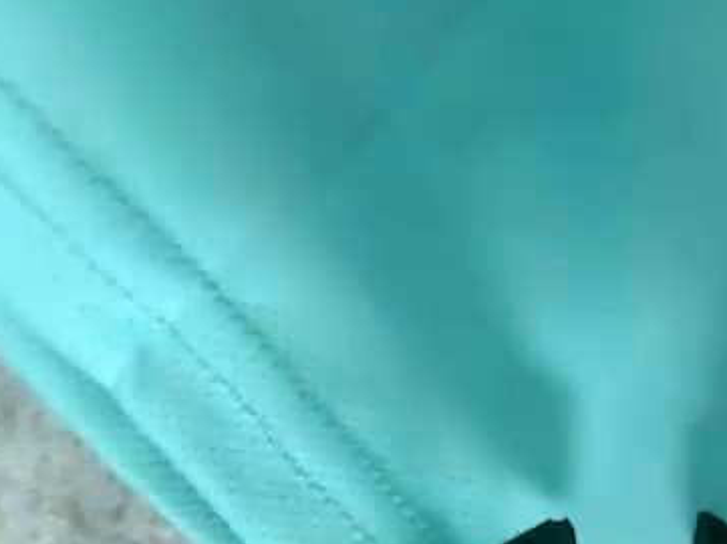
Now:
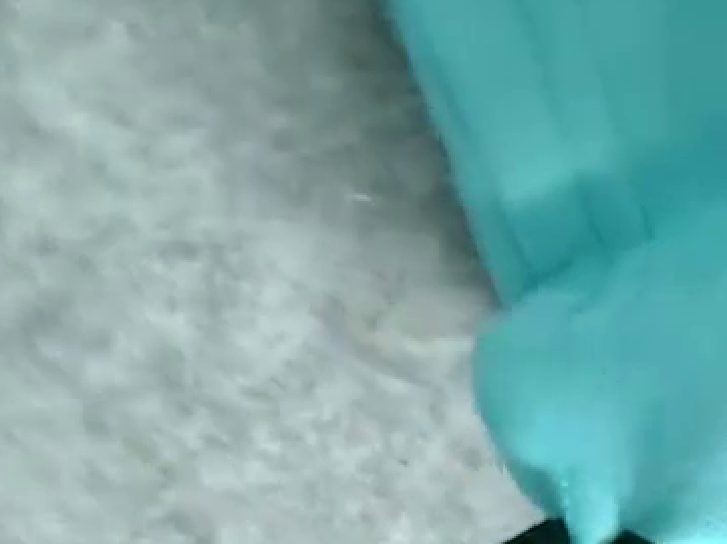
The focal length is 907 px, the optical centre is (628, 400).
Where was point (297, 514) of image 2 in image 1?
out of view
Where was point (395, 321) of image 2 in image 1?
[148, 516]
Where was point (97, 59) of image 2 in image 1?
out of view
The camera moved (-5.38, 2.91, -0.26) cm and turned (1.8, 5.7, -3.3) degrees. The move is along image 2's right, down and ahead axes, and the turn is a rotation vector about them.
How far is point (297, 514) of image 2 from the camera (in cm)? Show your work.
In image 1: out of view, so can't triangulate
Depth ≈ 15.1 cm
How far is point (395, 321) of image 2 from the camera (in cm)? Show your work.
In image 1: (148, 516)
Lens distortion: small
Corrected for the turn = (148, 516) rotated by (-1.8, -5.7, 3.3) degrees = (16, 521)
Disparity in x = 16 − 395 = -379 px
Pixels from centre = 16 − 628 = -612 px
Depth = (focal length × move right − pixels from centre × move ahead) ÷ disparity = (907 × (-5.38) − (-612) × (-0.26)) ÷ (-379) = (-4879.66 − 159.12) ÷ (-379) = -5038.78 ÷ (-379) = 13.3 cm
